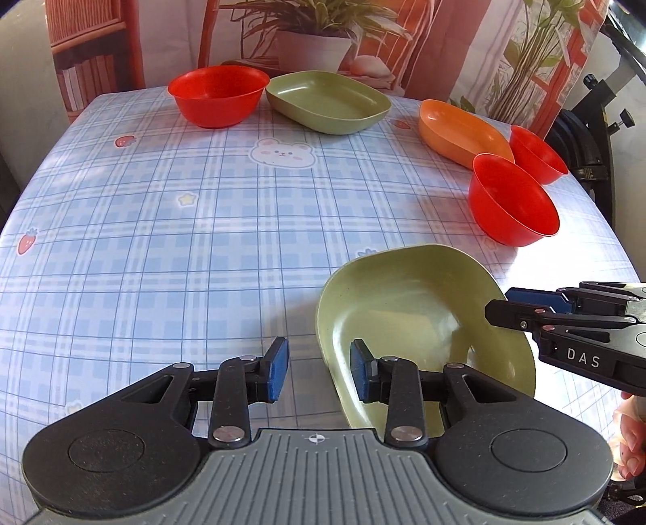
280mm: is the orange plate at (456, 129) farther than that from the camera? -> yes
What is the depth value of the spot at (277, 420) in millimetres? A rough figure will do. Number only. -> 164
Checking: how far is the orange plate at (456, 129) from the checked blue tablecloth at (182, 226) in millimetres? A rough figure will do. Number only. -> 400
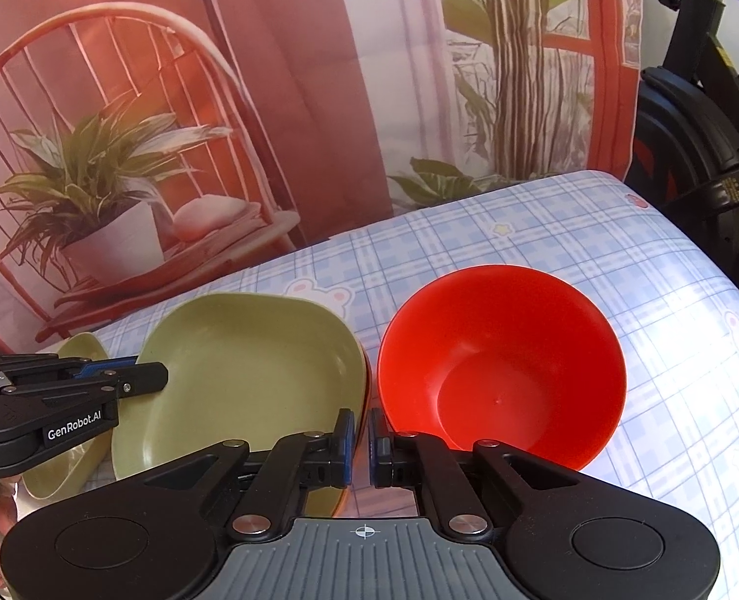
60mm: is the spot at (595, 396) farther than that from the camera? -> yes
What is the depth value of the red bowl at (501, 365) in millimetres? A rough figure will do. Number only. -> 203
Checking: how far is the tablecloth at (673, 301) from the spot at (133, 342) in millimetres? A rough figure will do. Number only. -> 462
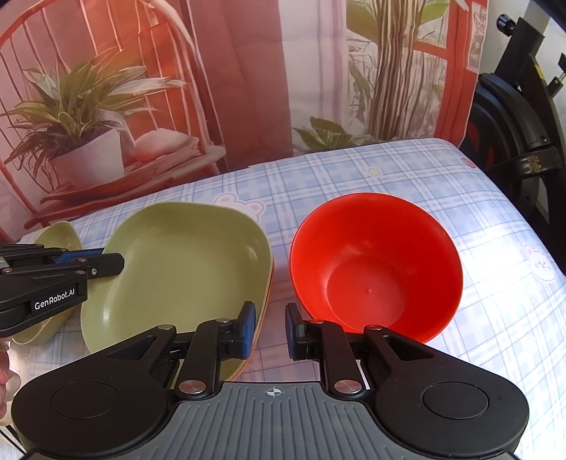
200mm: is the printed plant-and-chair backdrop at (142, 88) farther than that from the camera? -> yes
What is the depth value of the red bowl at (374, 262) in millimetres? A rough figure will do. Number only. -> 207
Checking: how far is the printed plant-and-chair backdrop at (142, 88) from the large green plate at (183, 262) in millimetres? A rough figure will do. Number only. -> 269
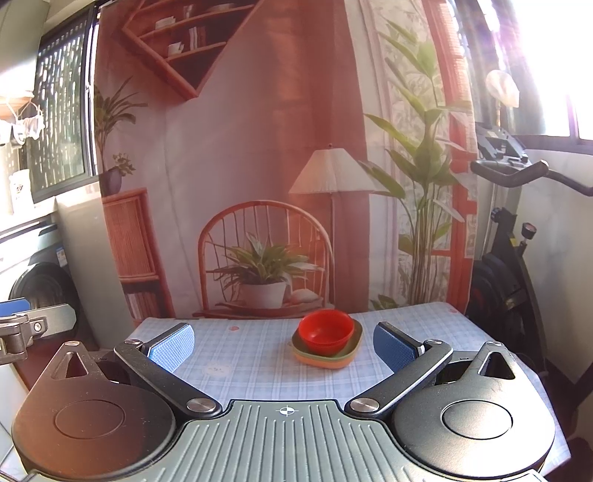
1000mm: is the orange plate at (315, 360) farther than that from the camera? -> no
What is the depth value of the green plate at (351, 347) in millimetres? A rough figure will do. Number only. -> 555
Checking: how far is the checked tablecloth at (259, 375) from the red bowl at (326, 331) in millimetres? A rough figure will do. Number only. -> 180
